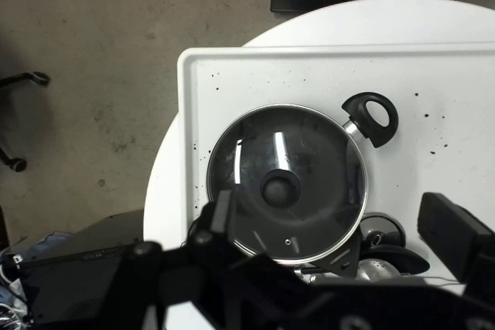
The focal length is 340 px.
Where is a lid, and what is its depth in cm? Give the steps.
Location: (321, 183)
Edges: (207, 184), (365, 184)
Size in the image = 365 - 207 = 158 px
Actual size ~ 24.7 cm
Distance from the camera = focal length * actual size / size in the image = 340 * 24.7 / 158 = 53.2 cm
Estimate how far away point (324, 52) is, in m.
0.550
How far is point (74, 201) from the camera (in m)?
1.585
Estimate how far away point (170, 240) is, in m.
0.701
